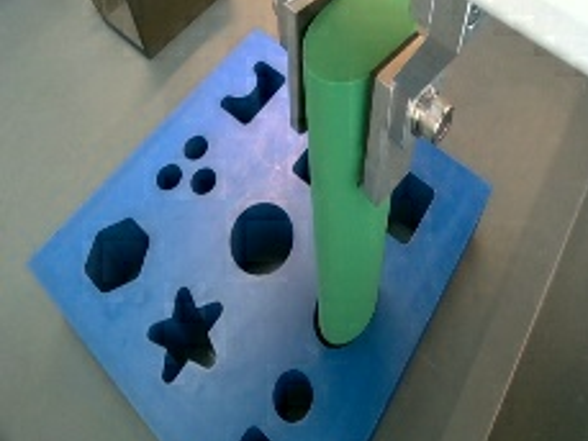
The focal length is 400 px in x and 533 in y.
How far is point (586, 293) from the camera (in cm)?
25.5
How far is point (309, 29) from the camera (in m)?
0.127
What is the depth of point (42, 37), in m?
0.443
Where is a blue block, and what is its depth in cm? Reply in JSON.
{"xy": [268, 421], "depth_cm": 22.1}
